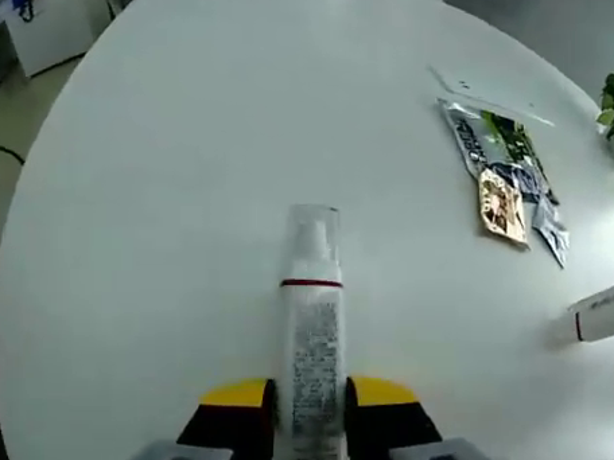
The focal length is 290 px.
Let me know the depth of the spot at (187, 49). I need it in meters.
roughly 0.243m

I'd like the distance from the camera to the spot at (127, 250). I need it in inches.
roughly 5.6in

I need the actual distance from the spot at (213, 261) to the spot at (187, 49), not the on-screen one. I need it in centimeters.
roughly 24.7cm

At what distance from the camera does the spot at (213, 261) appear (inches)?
roughly 5.9in

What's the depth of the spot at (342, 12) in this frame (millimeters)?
roughly 343mm

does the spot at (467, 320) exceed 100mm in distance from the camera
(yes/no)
yes

